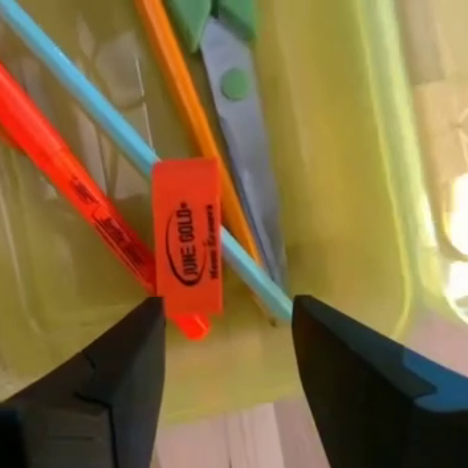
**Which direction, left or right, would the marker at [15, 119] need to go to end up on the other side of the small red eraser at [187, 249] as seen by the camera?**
right

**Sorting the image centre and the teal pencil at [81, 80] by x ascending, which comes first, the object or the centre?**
the object

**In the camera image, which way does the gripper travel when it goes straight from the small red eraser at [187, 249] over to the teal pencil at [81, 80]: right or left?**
left

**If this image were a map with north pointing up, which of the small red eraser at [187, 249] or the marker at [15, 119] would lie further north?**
the marker

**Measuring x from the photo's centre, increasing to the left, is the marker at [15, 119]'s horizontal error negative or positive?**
positive

